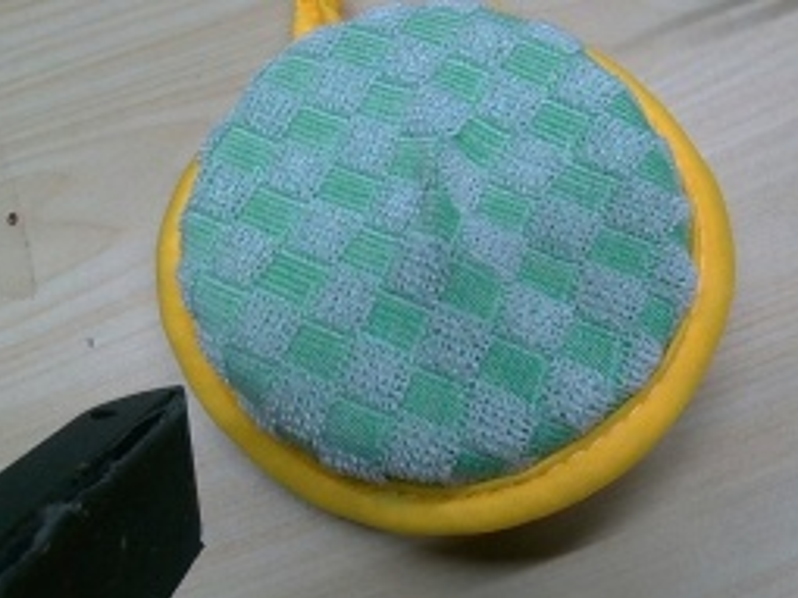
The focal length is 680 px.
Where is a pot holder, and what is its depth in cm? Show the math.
Position in the image: (442, 261)
Edges: (224, 119), (670, 425)
Span in pixels = sqrt((670 - 224)^2 + (425 - 119)^2) = 541 px
True span ≈ 11.3 cm
Distance from the camera = focal length * true span / span in pixels = 680 * 11.3 / 541 = 14.2 cm
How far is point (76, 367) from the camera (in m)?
0.16
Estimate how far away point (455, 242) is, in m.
0.13
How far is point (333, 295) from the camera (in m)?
0.13
